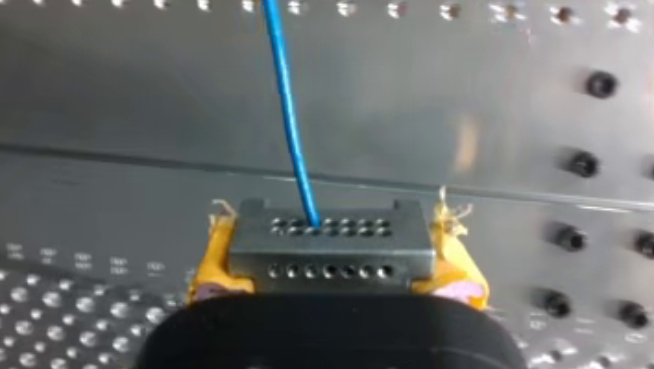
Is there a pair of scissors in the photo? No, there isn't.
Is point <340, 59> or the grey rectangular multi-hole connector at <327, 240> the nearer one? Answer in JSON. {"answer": "grey rectangular multi-hole connector at <327, 240>"}
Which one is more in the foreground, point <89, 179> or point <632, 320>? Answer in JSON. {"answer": "point <632, 320>"}
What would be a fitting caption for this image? Blue wire meeting a gripped multi-hole block
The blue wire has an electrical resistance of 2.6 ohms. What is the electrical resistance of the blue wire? 2.6 ohms
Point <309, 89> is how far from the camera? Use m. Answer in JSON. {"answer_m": 0.234}
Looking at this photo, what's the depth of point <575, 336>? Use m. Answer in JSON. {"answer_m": 0.235}
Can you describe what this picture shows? A grey block with rows of holes is held between yellow-wrapped gripper fingers, with a blue wire at one of its holes and a metal surface with holes and black knobs behind it.
